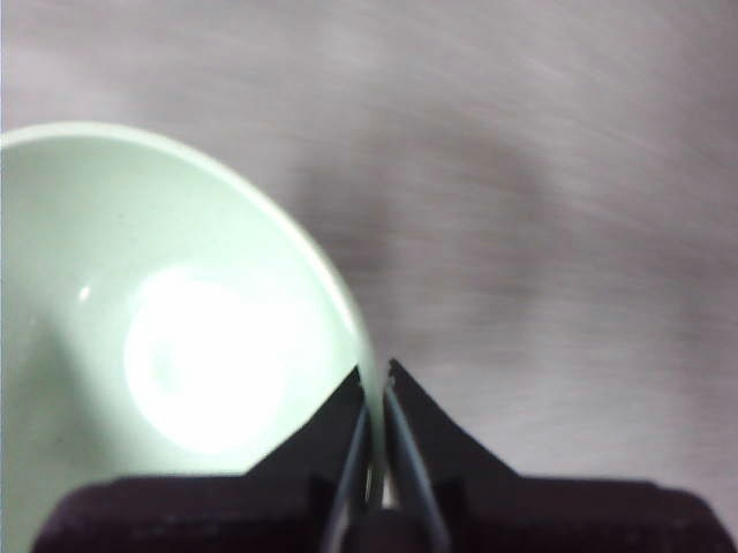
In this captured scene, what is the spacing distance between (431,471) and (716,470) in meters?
0.149

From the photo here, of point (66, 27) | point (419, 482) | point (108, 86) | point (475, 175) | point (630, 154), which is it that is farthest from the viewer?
point (66, 27)

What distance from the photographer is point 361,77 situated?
0.250 m

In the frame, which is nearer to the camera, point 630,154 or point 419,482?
point 419,482

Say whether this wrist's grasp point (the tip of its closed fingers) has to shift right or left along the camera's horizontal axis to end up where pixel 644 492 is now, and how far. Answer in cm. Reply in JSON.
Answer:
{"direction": "right", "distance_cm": 2.9}

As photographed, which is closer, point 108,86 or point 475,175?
point 475,175

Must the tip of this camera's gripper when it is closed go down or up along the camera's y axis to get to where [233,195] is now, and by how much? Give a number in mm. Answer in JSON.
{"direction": "up", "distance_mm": 49}

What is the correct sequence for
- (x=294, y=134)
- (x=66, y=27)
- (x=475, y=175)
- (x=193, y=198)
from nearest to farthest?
(x=193, y=198) → (x=475, y=175) → (x=294, y=134) → (x=66, y=27)

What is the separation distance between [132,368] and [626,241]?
182mm

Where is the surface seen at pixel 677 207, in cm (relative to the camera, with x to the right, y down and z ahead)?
(11.1, -2.5, 19.3)

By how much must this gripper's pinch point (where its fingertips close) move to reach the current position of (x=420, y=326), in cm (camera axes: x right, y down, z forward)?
(1.8, -0.4, 8.8)

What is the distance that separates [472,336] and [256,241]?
0.101 meters

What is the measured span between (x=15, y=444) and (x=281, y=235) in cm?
10.0

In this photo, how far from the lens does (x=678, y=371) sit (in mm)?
186

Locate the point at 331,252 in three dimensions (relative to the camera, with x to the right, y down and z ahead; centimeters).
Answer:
(-2.2, -1.0, 24.3)

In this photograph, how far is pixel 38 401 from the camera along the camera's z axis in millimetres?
160

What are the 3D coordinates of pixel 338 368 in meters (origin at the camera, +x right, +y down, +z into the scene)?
(-0.011, 0.027, 0.148)

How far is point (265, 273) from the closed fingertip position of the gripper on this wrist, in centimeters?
5.0

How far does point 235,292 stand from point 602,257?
13.6 cm

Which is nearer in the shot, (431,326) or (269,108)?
(431,326)

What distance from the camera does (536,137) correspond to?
0.709 feet

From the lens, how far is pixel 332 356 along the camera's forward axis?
15.0cm

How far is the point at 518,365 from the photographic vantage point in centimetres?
20.5

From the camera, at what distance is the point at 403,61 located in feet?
0.796

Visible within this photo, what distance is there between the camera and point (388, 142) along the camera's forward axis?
0.240m

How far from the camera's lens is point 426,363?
21.9 cm

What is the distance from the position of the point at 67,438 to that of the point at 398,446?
0.120 m
